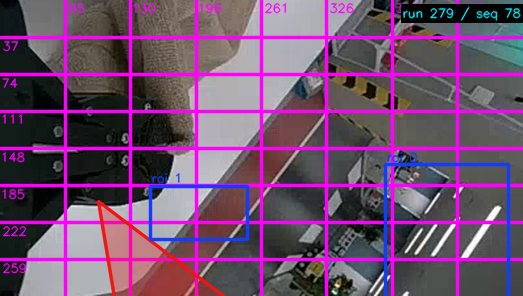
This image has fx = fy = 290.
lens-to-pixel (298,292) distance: 8.61 m.
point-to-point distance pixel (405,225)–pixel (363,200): 2.22 m.
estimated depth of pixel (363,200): 13.14 m.
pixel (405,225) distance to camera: 12.99 m.
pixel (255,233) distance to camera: 3.72 m.
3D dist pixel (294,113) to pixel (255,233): 1.85 m.
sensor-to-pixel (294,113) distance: 2.61 m.
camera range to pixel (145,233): 0.50 m.
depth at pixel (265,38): 0.46 m.
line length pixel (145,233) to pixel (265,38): 0.39 m.
